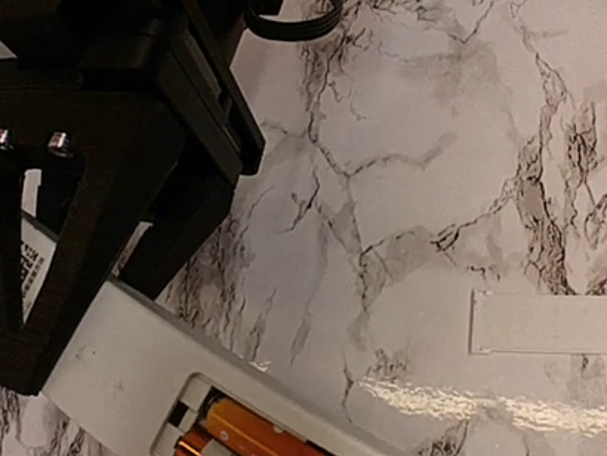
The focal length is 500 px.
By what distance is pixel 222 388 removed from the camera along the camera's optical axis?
105 mm

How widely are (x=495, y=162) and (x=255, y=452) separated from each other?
0.17 m

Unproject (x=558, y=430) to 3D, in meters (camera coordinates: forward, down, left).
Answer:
(0.164, 0.077, -0.098)

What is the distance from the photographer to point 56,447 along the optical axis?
24.4 centimetres

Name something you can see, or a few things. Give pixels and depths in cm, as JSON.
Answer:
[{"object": "marble table", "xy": [477, 122], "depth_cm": 22.8}, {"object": "white remote control", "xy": [116, 364], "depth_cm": 11.0}]

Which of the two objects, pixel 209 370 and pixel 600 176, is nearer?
pixel 209 370

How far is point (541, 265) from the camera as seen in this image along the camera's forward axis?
0.19m

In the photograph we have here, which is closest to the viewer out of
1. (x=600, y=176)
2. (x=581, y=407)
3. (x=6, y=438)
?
(x=581, y=407)

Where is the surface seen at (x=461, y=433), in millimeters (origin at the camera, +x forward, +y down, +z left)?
(178, 80, -62)

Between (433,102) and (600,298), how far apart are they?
12.4 cm

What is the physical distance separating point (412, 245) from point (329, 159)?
6.4 centimetres

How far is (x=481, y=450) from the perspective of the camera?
0.17 metres

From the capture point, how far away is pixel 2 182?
0.12m

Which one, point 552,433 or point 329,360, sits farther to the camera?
point 329,360

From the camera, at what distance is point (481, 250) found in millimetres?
203

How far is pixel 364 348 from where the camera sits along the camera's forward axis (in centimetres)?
20.6

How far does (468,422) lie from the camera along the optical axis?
0.18 meters

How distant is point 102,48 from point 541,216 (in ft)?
0.59
